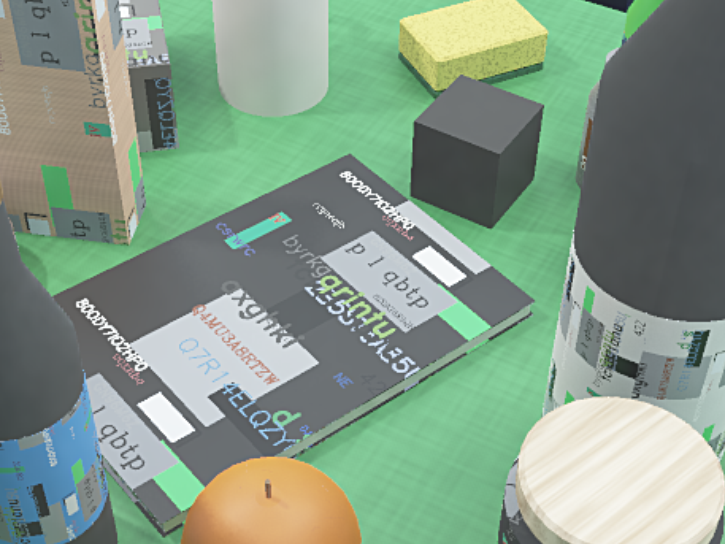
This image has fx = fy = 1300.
(1) Using depth, how far is the box at (37, 72) from the sponge at (471, 43)?
Solution: Best guess: 30.7 centimetres.
(2) Using depth, how far is the bottle at (697, 176) from the point at (473, 107)?
Solution: Best guess: 32.6 centimetres.
(3) Using depth, how far is the point at (121, 500) from the point at (197, 335)?
Solution: Best guess: 10.7 centimetres.
(4) Using depth, how far is the point at (305, 45) from the point at (398, 376)?
Solution: Best guess: 25.8 centimetres.
(5) Using depth, how far is the point at (203, 308) from the point at (202, 145)?
Solution: Best guess: 16.1 centimetres.
(6) distance camera the point at (473, 107)
Solution: Roughly 78.2 centimetres from the viewpoint.
